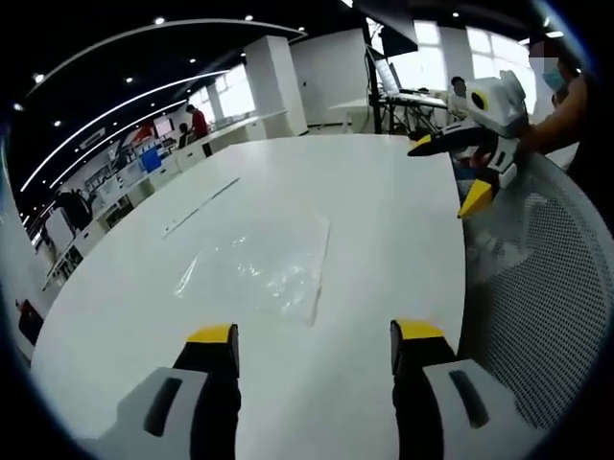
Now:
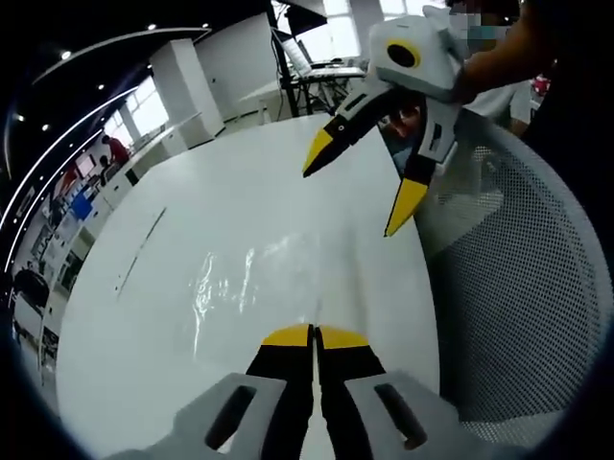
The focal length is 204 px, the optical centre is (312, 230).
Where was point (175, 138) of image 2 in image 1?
[257, 127]
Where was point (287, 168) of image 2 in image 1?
[361, 173]
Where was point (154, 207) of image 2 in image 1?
[227, 176]
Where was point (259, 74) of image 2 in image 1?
[349, 87]
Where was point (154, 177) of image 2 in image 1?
[232, 153]
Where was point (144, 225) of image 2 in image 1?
[213, 188]
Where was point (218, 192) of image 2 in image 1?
[293, 177]
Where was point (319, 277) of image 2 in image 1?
[366, 265]
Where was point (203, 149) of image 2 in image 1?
[283, 141]
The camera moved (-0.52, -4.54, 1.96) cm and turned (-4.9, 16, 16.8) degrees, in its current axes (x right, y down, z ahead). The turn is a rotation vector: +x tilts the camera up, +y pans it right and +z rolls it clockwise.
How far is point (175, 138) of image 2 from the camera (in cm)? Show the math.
In image 1: (257, 127)
Lens distortion: too large to triangulate
Depth ≈ 230.3 cm
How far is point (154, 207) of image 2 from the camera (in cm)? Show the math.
In image 1: (227, 176)
Lens distortion: too large to triangulate
Depth ≈ 50.7 cm
